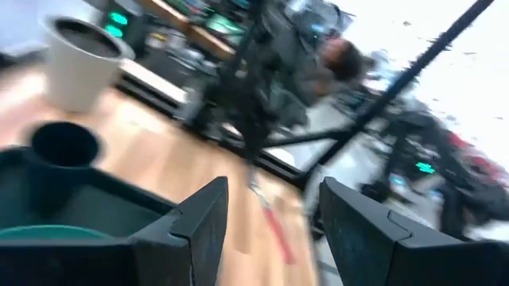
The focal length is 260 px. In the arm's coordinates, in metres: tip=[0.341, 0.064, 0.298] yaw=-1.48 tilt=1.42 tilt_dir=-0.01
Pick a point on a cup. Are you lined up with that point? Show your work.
Cup: pixel (62, 152)
Spot straight below the gripper: below the image
Error right in the image ≈ -0.161 m
Error up in the image ≈ 0.201 m
Image right, in the arm's axes = (cos(yaw), sin(yaw)) = (cos(-1.48), sin(-1.48)) = (0.091, -0.996)
Image up, in the arm's axes = (-sin(yaw), cos(yaw)) = (0.996, 0.091)
Move = error right × image right + error up × image up = -0.161 × (0.091, -0.996) + 0.201 × (0.996, 0.091) = (0.186, 0.179) m
Target = tip + move = (0.341, 0.064) + (0.186, 0.179) = (0.527, 0.243) m
Length of the move = √(0.186² + 0.179²) = 0.258 m
Lined up (within 0.02 m)? 0.258 ≥ 0.02, so no
